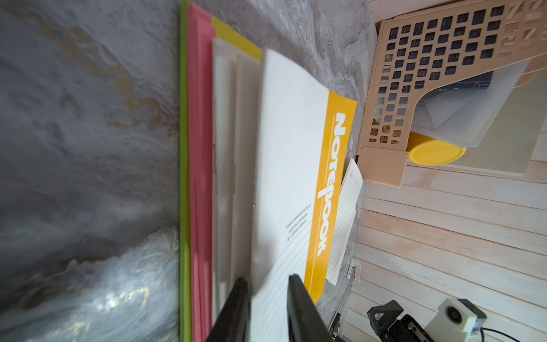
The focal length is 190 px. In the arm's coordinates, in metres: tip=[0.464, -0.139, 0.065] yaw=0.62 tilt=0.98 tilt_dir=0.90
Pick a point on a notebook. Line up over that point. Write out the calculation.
Notebook: pixel (352, 183)
Where the gripper would land: (266, 282)
Error right in the image ≈ 0.313 m
Error up in the image ≈ -0.029 m (measured parallel to the ground, though from here the point appears above the landing spot)
Image right, in the arm's axes = (cos(yaw), sin(yaw)) = (cos(0.62), sin(0.62)) = (0.814, 0.581)
Image up, in the arm's axes = (-sin(yaw), cos(yaw)) = (-0.581, 0.814)
Move = error right × image right + error up × image up = 0.313 × (0.814, 0.581) + (-0.029) × (-0.581, 0.814) = (0.272, 0.158) m
Target = tip + move = (0.464, -0.139) + (0.272, 0.158) = (0.736, 0.019) m
Length of the move = √(0.272² + 0.158²) = 0.315 m
Lined up already (within 0.02 m)? 0.315 ≥ 0.02, so no
